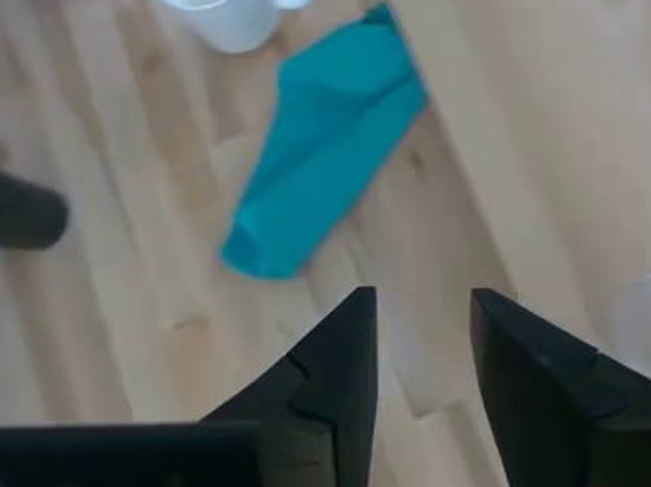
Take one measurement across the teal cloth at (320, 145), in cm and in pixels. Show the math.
Actual span ≈ 10.5 cm
Opposite edges: (276, 113), (369, 180)
Span in pixels = √((369 − 276)² + (180 − 113)²) = 115 px
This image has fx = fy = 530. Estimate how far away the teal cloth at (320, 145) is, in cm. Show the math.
Depth = focal length × actual span ÷ span in pixels = 530 × 10.5 ÷ 115 = 48.4 cm
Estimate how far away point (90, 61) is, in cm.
50.2
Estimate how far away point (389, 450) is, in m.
0.423
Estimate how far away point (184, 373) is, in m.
0.447
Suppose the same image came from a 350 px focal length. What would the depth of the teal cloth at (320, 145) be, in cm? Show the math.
Depth = focal length × actual span ÷ span in pixels = 350 × 10.5 ÷ 115 = 32.0 cm
